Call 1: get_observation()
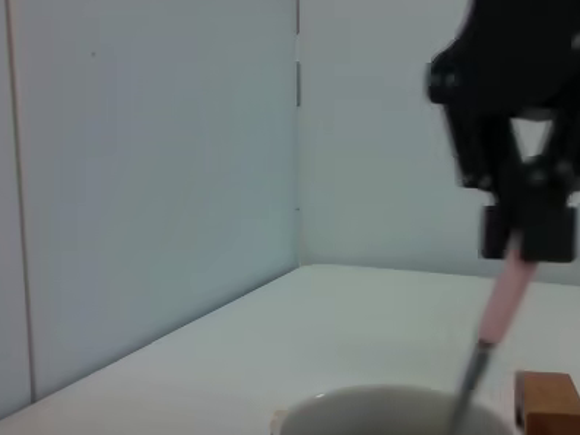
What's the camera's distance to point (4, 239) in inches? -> 19.8 inches
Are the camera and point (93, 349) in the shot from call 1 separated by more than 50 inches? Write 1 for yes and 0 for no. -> 0
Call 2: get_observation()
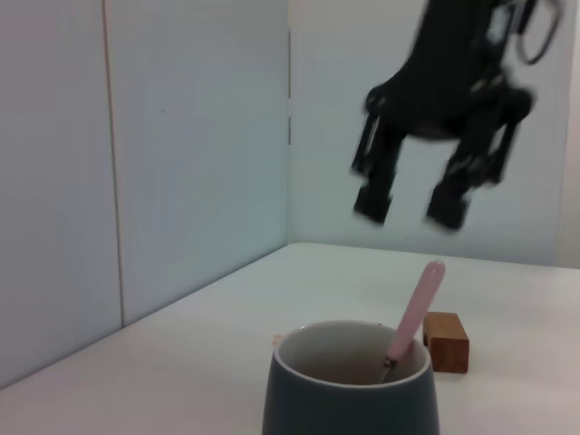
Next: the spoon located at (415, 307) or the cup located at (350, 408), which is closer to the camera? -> the cup
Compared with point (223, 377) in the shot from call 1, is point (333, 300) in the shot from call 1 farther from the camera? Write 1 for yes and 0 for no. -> 1
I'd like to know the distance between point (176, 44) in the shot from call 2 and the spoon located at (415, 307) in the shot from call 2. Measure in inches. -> 16.2 inches
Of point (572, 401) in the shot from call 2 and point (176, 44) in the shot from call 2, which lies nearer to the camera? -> point (572, 401) in the shot from call 2
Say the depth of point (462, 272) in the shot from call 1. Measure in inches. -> 33.1 inches
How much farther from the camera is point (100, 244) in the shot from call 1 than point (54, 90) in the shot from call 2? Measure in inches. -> 5.7 inches
